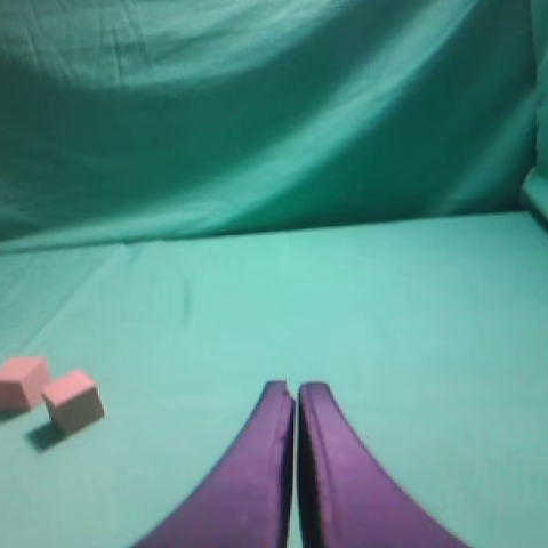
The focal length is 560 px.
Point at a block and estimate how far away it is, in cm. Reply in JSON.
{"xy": [17, 383], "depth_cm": 42.1}
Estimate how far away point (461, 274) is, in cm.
53.0
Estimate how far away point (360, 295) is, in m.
0.52
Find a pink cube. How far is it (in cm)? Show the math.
Pixel: (71, 396)
Opposite edges: (62, 378), (85, 425)
Apparent span = √((85 - 62)² + (425 - 378)²) = 52 px
Actual span ≈ 3.8 cm
Distance = focal length · actual span / apparent span = 560 · 3.8 / 52 = 40.9 cm
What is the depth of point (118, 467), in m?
0.35
